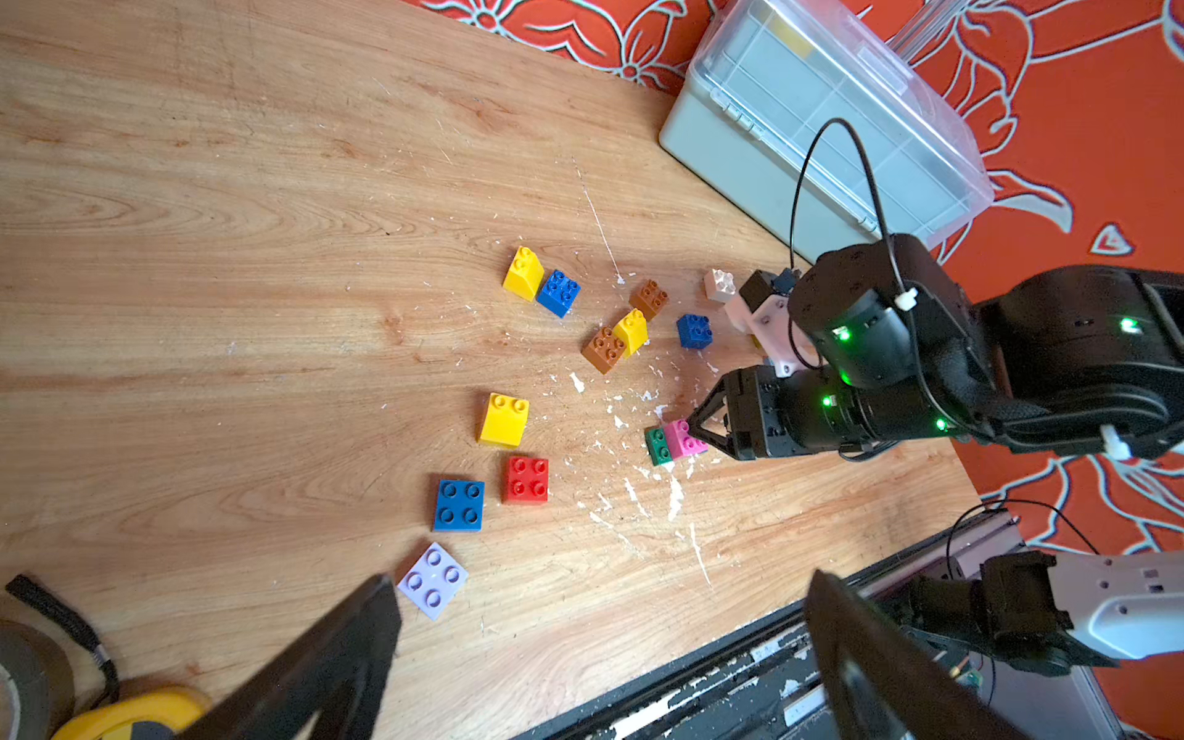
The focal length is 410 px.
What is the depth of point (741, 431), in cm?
32.5
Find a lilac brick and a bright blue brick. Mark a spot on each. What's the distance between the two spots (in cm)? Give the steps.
Lilac brick: pixel (438, 576), depth ~ 27.1 cm
Bright blue brick: pixel (462, 494), depth ~ 29.7 cm
Difference across the image ~ 4.3 cm
Depth difference = 29.7 - 27.1 = 2.6 cm
Total distance = sqrt(difference across the image**2 + depth difference**2) = sqrt(4.3**2 + 2.6**2) = 5.0 cm
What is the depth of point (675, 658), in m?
0.334
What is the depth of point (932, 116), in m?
0.510
